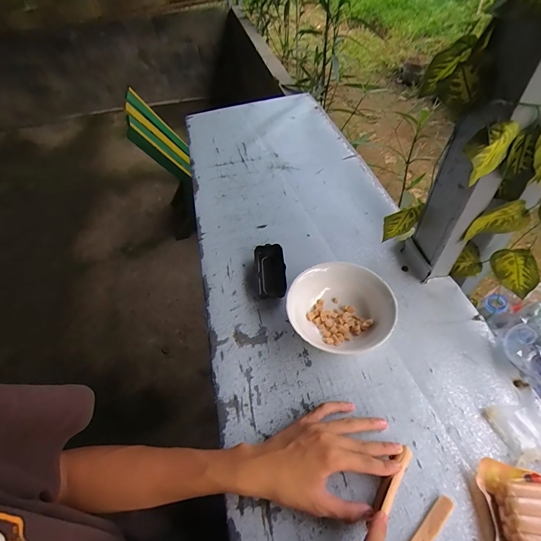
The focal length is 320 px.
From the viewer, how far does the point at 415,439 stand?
395 mm

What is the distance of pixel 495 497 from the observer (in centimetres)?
34.6

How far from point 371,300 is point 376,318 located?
2.9 cm

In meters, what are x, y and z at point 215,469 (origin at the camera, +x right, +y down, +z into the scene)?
(-0.060, 0.218, 0.352)

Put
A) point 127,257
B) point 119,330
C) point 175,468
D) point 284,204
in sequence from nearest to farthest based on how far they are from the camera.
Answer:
point 175,468, point 284,204, point 119,330, point 127,257

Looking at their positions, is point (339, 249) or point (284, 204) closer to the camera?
point (339, 249)

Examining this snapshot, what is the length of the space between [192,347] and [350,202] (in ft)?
3.038

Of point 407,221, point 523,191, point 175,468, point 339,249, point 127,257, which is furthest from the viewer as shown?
point 127,257

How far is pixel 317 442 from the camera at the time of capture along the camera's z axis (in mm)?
361

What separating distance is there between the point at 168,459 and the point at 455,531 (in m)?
0.317

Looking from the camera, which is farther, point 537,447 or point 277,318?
point 277,318

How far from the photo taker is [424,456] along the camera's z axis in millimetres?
382

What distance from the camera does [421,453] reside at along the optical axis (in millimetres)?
384

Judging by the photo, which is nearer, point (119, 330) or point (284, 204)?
point (284, 204)

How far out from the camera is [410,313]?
508 mm

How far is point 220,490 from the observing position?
0.349 metres

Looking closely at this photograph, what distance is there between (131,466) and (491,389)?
457 millimetres

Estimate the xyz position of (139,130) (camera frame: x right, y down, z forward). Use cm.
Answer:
(-49.1, -52.4, 120.3)

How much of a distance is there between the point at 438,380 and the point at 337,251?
10.75 inches

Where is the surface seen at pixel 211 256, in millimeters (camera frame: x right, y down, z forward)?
(-113, -26, 616)

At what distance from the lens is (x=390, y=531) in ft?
1.119

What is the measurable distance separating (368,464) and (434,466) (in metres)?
0.086

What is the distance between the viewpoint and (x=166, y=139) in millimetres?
1273
